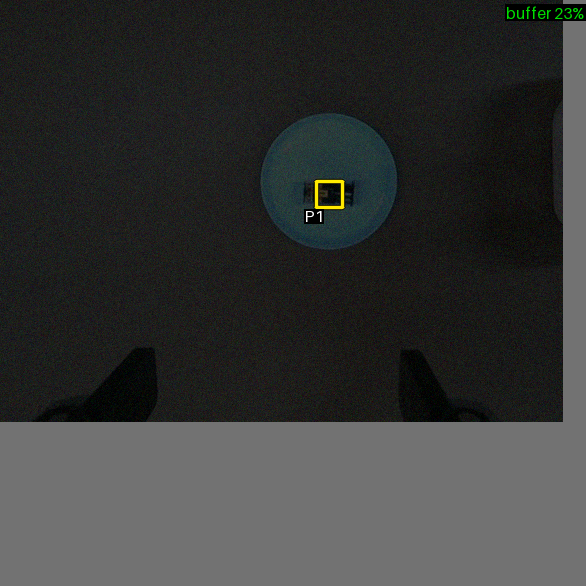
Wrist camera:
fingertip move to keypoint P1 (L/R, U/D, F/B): Right 4cm / up 6cm / forward 39cm.
